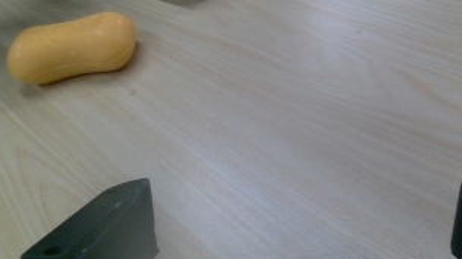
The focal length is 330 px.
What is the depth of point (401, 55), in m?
0.20
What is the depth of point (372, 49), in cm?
20.9
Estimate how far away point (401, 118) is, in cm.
17.6
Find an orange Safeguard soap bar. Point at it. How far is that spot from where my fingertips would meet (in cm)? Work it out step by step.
Where the fingertips would meet: pixel (298, 189), depth ≈ 11.2 cm
Orange Safeguard soap bar: pixel (86, 44), depth ≈ 22.6 cm
Ahead = object depth - fingertip depth = 22.6 - 11.2 = 11.4 cm
Right of the fingertips ≈ -13.7 cm
Down from the fingertips ≈ -9.3 cm
Total distance = √(ahead² + right² + down²) = √(11.4² + (-13.7)² + (-9.3)²) = 20.1 cm
